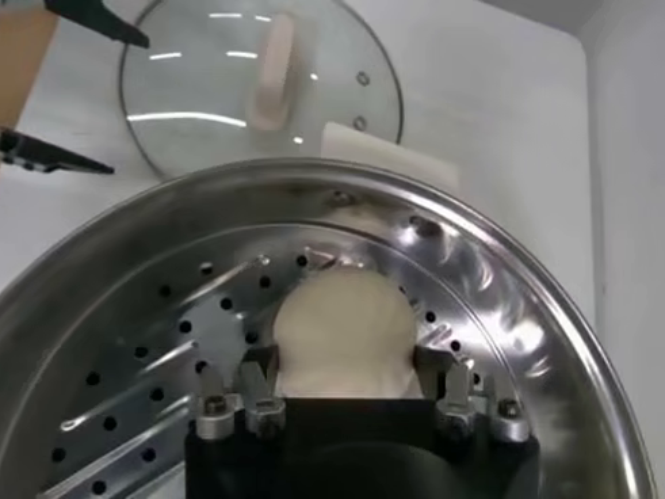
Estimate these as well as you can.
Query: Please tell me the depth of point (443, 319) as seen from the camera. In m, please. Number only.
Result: 0.261
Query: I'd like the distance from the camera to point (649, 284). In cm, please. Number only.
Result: 43.6
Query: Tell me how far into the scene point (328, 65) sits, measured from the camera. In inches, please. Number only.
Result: 18.4
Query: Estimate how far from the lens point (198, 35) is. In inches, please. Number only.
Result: 17.3
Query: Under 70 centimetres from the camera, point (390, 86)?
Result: Yes.
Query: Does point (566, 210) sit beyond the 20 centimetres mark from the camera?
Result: Yes.
